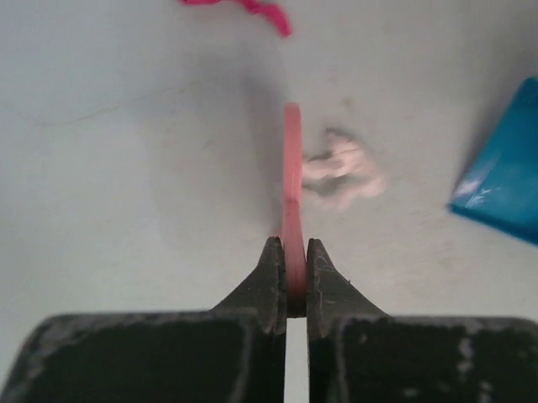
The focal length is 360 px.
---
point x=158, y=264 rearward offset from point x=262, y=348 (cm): 27.6
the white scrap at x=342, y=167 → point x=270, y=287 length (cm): 23.2
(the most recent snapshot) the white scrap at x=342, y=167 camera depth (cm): 30.9
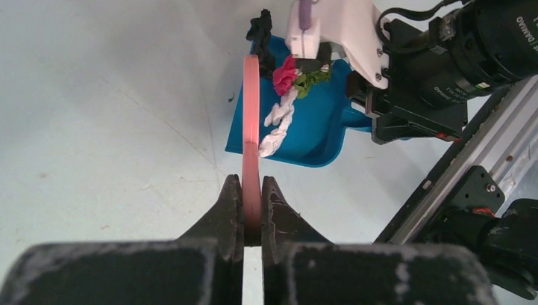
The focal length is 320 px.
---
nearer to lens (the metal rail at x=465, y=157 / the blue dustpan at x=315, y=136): blue dustpan
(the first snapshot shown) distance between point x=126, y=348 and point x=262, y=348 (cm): 1.7
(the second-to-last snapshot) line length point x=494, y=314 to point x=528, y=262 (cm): 5.9
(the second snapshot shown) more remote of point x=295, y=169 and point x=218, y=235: point x=295, y=169
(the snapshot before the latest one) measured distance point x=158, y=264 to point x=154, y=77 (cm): 15.6
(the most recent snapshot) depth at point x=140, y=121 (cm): 32.7
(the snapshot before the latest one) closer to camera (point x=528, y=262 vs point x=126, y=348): point x=126, y=348
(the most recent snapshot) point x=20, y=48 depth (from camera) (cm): 29.5
